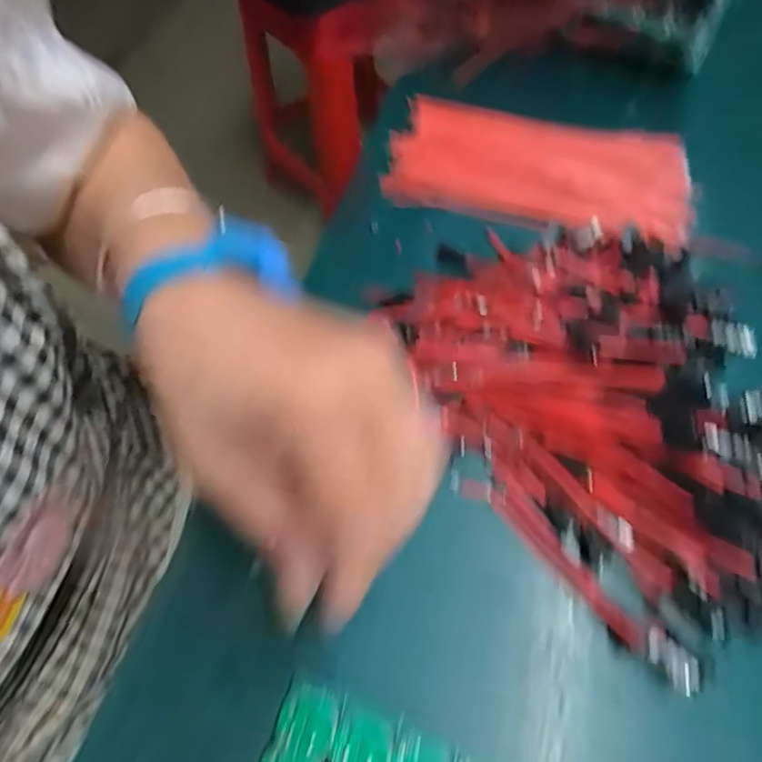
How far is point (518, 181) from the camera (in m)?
0.330
